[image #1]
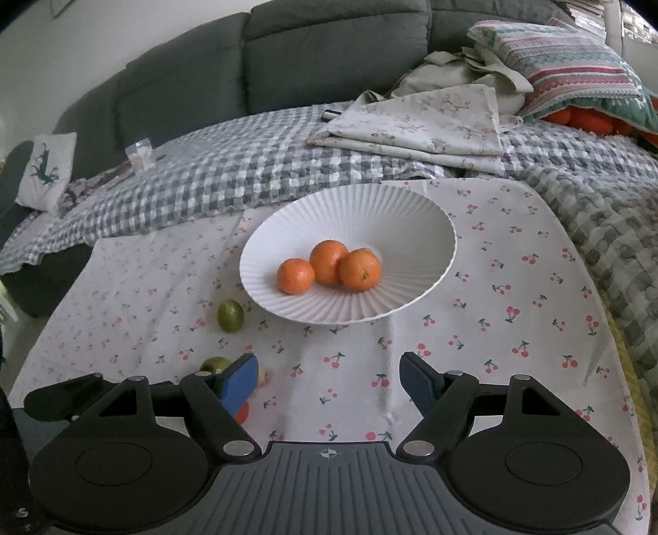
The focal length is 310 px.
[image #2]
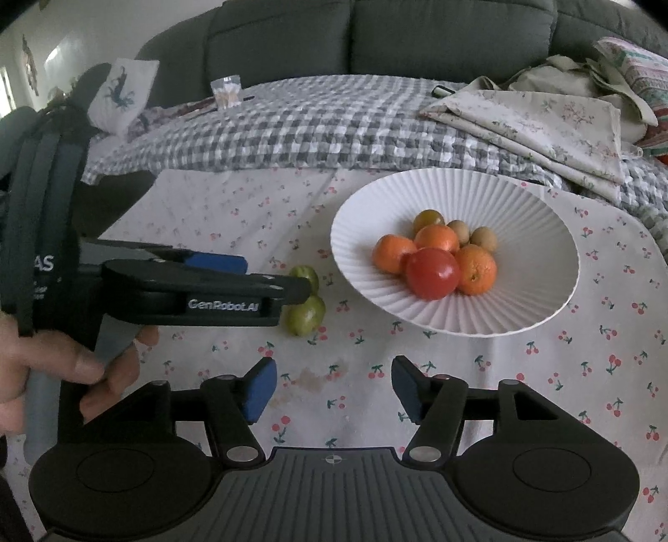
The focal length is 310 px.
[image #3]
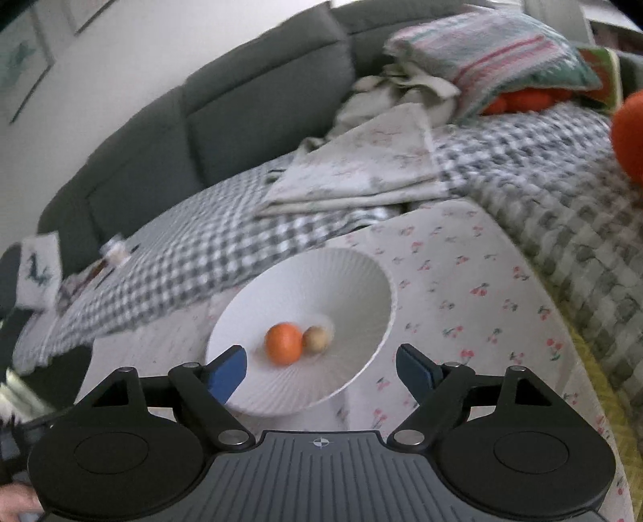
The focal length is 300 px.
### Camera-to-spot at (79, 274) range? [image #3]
1012 mm

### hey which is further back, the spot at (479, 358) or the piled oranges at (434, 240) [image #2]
the piled oranges at (434, 240)

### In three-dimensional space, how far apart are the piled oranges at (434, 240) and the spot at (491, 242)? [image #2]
62 mm

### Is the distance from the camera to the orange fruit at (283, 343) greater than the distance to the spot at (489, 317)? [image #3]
yes

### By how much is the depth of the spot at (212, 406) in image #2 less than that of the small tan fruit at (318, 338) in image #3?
221 mm

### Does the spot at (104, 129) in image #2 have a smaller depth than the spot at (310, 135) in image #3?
no

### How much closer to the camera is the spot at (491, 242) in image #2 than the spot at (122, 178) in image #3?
685 mm

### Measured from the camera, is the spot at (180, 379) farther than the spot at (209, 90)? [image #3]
no

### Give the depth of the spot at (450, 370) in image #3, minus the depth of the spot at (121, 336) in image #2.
-35 mm

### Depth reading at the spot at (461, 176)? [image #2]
303 mm

